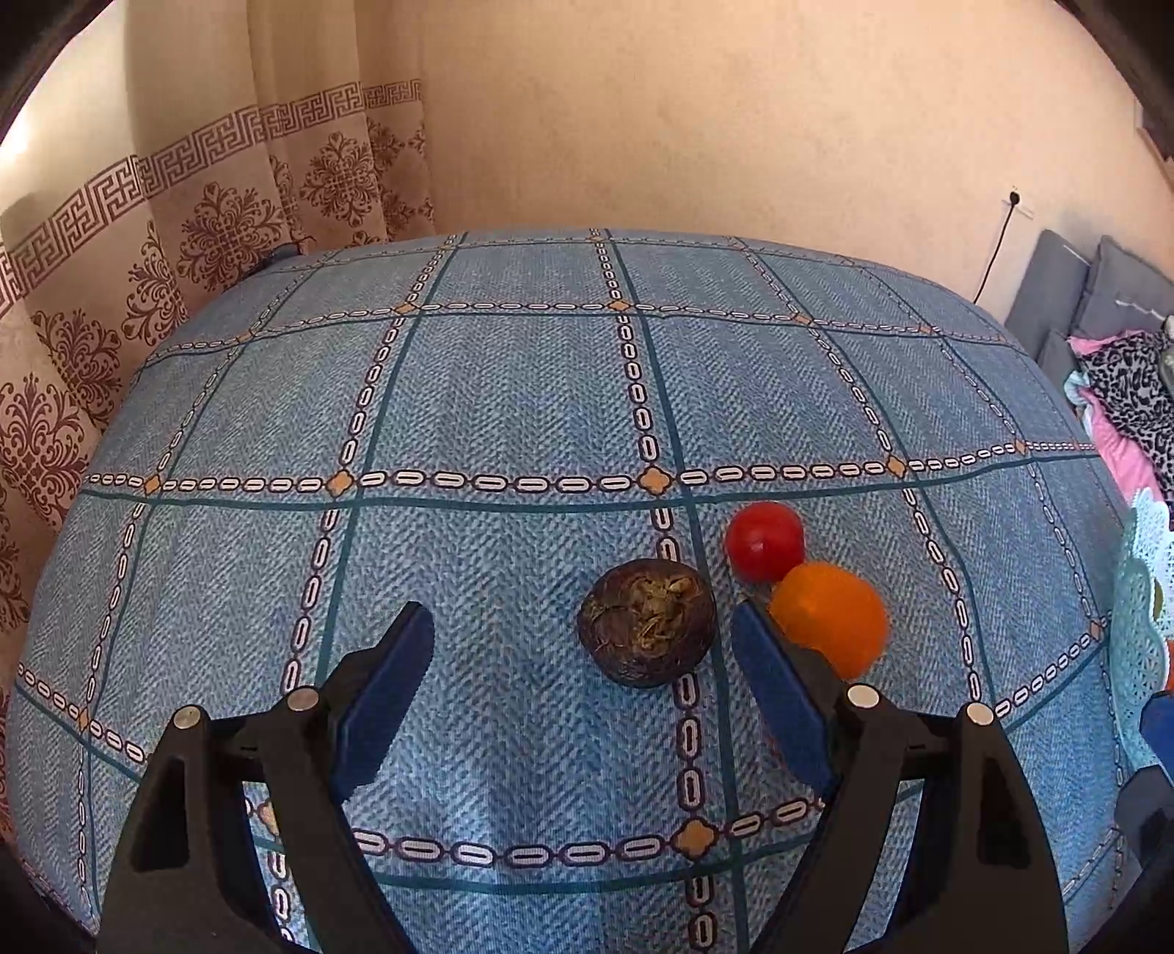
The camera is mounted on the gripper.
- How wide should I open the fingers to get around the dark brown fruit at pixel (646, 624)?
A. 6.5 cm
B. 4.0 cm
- B. 4.0 cm
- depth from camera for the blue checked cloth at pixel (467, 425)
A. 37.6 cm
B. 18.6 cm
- B. 18.6 cm
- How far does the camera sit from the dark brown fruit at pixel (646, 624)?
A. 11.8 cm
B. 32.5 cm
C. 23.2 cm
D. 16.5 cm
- A. 11.8 cm
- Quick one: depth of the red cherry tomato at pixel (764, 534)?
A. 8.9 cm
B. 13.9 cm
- B. 13.9 cm
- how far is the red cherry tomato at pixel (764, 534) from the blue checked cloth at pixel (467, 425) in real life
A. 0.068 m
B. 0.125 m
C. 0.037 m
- B. 0.125 m
